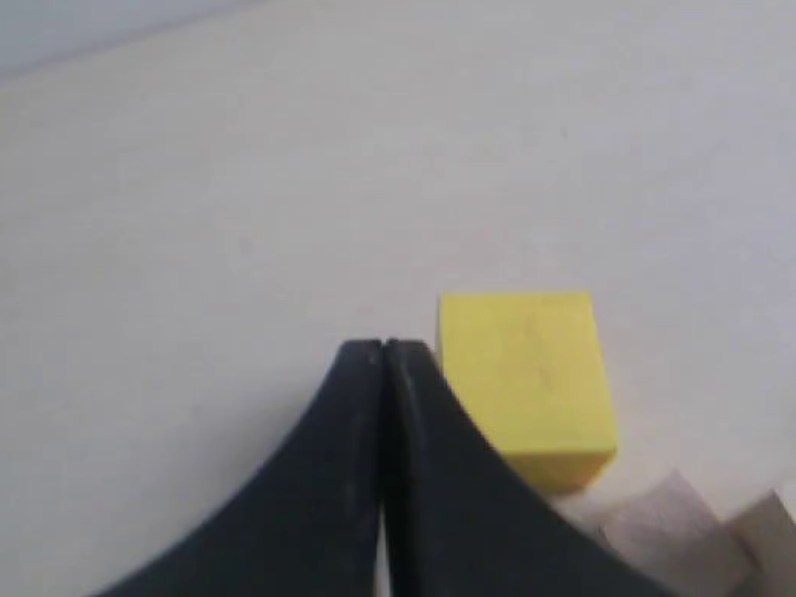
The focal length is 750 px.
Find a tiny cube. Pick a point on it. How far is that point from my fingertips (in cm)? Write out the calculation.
Where the fingertips would meet: pixel (393, 396), depth ≈ 12.0 cm
Tiny cube: pixel (519, 352), depth ≈ 28.1 cm
Ahead = object depth − fingertip depth = 28.1 − 12.0 = 16.1 cm
Right of the fingertips ≈ 4.9 cm
Down from the fingertips ≈ 2.7 cm
Total distance = √(ahead² + right² + down²) = √(16.1² + 4.9² + 2.7²) = 17.0 cm
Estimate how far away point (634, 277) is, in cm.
36.2
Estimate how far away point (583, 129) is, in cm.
40.7
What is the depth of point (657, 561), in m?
0.272
